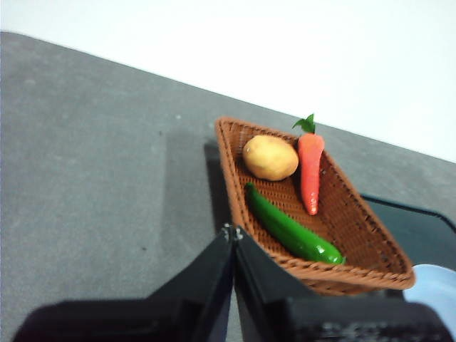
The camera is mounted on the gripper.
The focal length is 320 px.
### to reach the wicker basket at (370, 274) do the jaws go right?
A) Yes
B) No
A

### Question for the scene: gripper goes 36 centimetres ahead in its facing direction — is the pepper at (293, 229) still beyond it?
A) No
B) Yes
A

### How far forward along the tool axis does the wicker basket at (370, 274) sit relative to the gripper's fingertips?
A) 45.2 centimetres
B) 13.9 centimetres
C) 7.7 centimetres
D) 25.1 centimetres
B

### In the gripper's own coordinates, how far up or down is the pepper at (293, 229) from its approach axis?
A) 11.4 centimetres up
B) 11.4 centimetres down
B

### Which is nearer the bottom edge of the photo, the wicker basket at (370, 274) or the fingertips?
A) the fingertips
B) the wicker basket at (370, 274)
B

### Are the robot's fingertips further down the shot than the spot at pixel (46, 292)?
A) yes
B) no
B

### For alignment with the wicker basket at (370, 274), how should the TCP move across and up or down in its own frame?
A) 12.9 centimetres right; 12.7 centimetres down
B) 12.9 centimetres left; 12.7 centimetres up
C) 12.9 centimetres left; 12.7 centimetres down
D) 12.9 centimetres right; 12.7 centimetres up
A

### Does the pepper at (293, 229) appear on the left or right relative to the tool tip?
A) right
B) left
A

